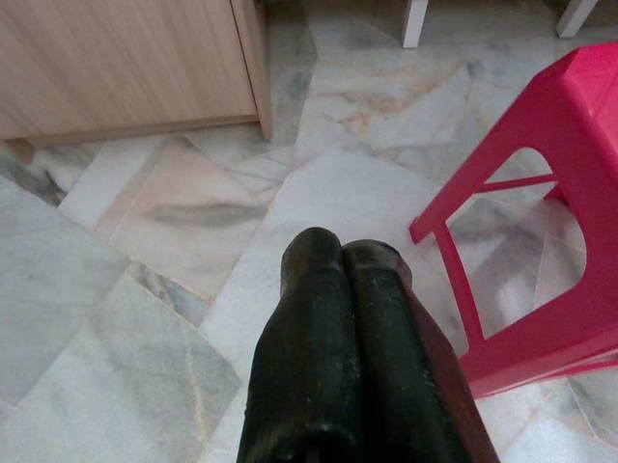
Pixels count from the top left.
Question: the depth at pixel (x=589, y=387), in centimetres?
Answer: Approximately 64.7 centimetres.

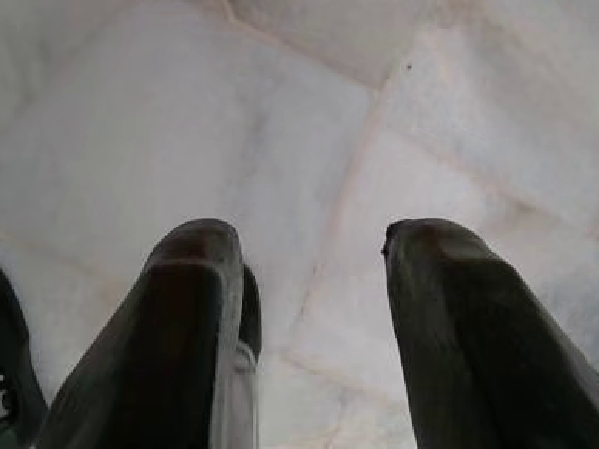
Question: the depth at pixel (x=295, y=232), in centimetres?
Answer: Approximately 63.3 centimetres.

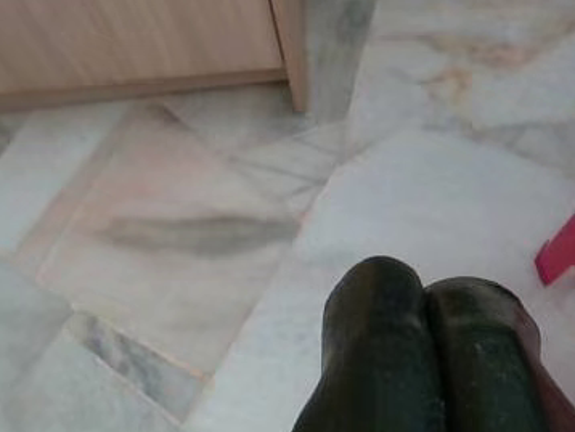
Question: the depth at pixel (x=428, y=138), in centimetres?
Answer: Approximately 85.6 centimetres.

